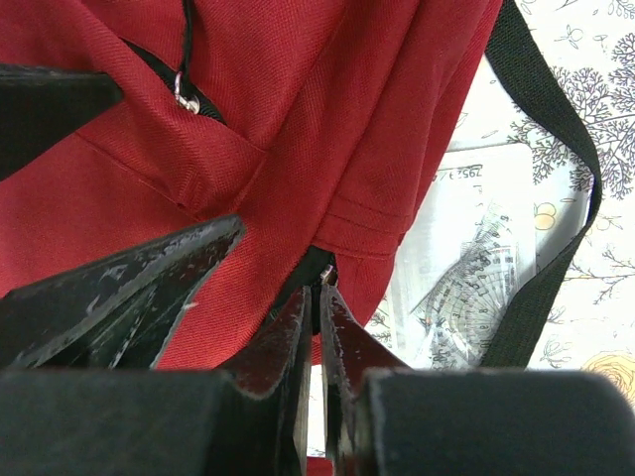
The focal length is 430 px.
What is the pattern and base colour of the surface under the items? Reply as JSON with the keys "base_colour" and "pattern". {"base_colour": "white", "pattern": "floral"}
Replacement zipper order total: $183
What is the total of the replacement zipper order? $183
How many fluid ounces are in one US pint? One US pint contains 16 US fluid ounces.
In three-dimensional space, how far apart are the black strap at [575, 133] and the surface at [505, 278] in centimetres? Format: JSON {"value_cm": 8.3}
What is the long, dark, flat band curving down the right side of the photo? A black strap
i need the depth for the black strap at [575, 133]
Answer in centimetres. Format: JSON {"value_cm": 21.6}
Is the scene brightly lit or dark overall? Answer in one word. Bright
